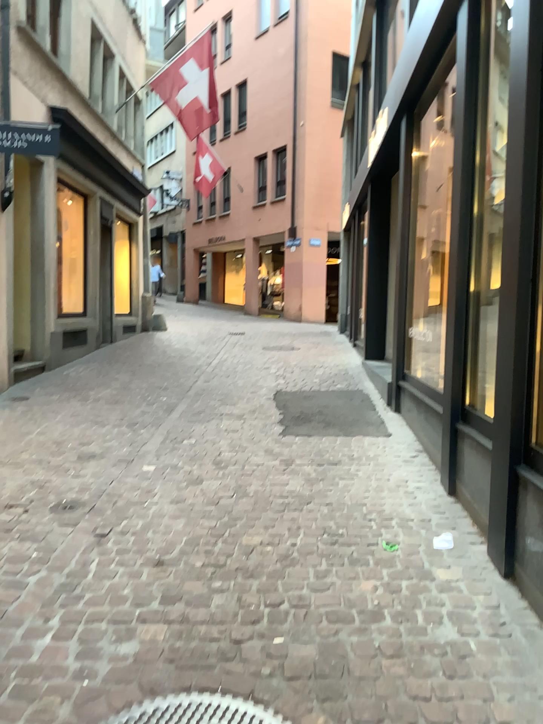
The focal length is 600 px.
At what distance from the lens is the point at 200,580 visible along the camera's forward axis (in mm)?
2664

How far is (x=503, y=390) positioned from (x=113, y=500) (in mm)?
2326

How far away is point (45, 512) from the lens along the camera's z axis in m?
3.42

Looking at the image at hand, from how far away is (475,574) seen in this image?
8.83ft

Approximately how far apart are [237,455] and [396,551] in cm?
184

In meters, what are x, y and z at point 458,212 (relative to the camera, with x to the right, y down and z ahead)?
(1.07, -0.81, 3.41)

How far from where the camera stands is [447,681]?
1965 millimetres

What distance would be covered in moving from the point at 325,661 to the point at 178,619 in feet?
2.03

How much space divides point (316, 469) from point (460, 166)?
2156 millimetres

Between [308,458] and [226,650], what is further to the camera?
[308,458]

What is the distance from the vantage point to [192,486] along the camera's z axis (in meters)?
3.86

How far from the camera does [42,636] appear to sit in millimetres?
2252

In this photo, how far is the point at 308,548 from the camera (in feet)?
9.70

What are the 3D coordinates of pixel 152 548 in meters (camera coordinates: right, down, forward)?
(-0.58, 0.96, 2.97)

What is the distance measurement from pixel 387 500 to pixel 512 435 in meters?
1.25

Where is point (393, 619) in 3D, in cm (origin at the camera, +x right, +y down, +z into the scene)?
(48, 103, 233)

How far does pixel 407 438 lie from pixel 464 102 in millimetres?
2599

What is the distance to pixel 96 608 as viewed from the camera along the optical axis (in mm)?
2438

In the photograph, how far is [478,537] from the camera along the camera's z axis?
3070 mm
